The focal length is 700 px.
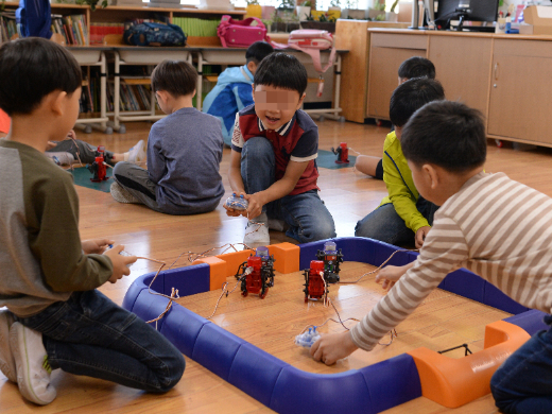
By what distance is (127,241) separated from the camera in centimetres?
264

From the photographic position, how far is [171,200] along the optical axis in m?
3.07

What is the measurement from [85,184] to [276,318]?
2.01 meters

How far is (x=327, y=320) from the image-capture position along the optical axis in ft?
6.38

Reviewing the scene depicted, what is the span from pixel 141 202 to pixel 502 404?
2100 mm

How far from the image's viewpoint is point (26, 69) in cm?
136

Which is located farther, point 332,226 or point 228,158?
point 228,158

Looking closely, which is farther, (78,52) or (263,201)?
(78,52)

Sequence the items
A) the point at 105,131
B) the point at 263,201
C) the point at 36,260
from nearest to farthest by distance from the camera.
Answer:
the point at 36,260 < the point at 263,201 < the point at 105,131

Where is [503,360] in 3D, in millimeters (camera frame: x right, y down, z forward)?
(507, 342, 1585)

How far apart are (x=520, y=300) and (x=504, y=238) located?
14 cm

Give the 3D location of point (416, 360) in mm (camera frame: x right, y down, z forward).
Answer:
(302, 330, 1523)

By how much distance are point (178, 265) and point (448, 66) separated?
12.6 ft

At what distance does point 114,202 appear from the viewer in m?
3.27

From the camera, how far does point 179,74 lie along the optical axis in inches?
119

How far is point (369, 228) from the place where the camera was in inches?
105

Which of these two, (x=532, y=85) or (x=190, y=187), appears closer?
(x=190, y=187)

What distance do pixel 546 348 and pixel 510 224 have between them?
253 millimetres

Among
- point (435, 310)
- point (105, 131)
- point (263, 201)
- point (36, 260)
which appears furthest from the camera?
point (105, 131)

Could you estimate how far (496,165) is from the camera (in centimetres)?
453

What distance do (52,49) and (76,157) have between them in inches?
109

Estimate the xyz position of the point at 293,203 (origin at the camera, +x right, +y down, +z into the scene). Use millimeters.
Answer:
(68, -15, 2765)

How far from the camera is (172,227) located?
2.87 m
